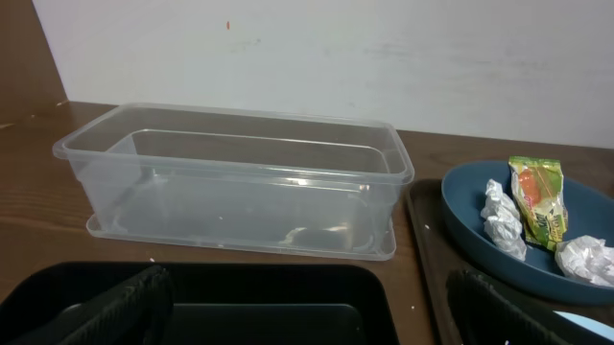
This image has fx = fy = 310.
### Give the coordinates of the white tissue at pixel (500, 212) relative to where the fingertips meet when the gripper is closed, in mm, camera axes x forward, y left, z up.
239, -207, -9

